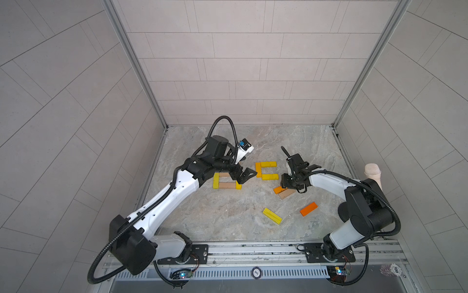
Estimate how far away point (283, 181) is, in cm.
83.9
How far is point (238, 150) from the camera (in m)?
0.624
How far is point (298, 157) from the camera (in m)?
0.764
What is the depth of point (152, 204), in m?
0.438
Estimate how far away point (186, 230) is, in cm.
80.4
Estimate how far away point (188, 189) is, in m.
0.497
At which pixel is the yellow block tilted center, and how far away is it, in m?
(276, 218), 0.819 m
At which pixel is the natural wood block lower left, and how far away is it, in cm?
(222, 185), 94.3 cm
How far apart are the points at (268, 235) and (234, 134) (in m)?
0.498
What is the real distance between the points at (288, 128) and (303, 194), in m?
0.471
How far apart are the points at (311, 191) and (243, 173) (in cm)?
47.7
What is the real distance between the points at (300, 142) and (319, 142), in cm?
12.0
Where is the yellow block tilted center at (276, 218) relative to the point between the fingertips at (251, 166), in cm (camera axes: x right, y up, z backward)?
12.0, -25.4, -8.9
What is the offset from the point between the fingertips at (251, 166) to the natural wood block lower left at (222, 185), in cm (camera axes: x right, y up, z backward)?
-14.0, -13.2, -21.3
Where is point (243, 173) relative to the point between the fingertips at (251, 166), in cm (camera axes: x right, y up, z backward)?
-3.3, -1.3, 9.1
